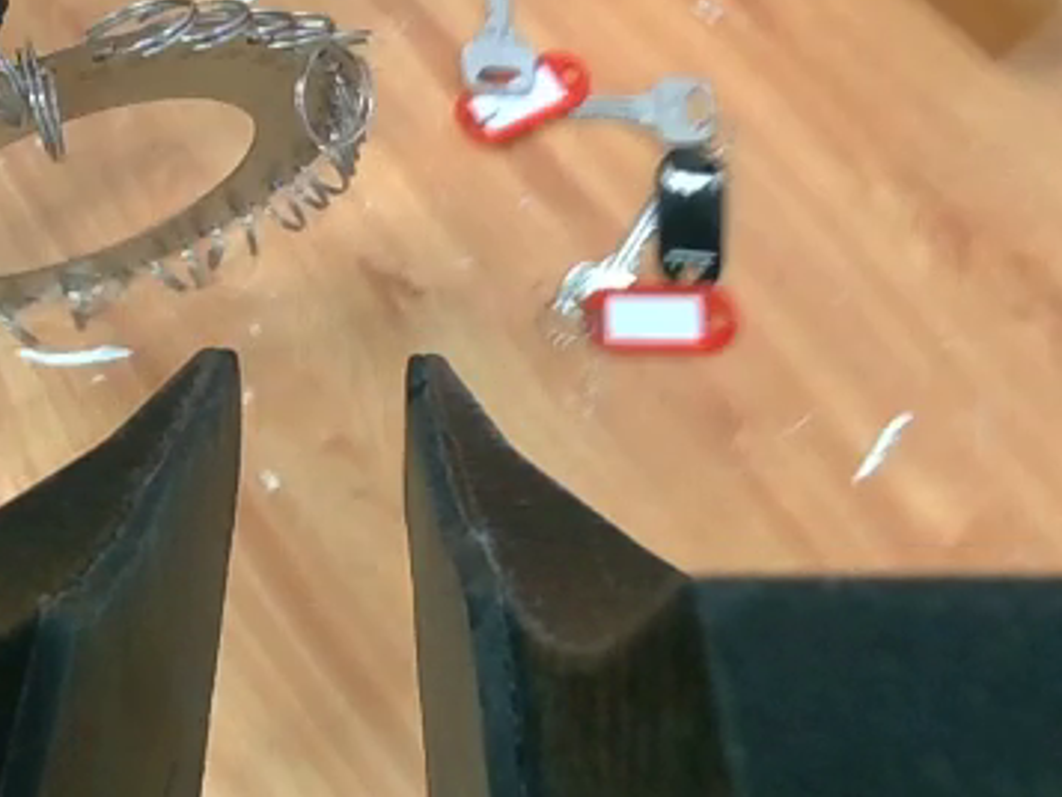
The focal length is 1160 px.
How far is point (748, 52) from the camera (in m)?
0.40
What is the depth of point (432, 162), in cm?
37.9
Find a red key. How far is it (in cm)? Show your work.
Position in the image: (486, 117)
Opposite edges: (466, 130), (585, 68)
Span in the image = √((585 - 466)² + (130 - 68)²) = 134 px
Real span ≈ 4.7 cm
Depth = focal length · real span / span in the image = 1160 · 4.7 / 134 = 40.7 cm
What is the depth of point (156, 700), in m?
0.09
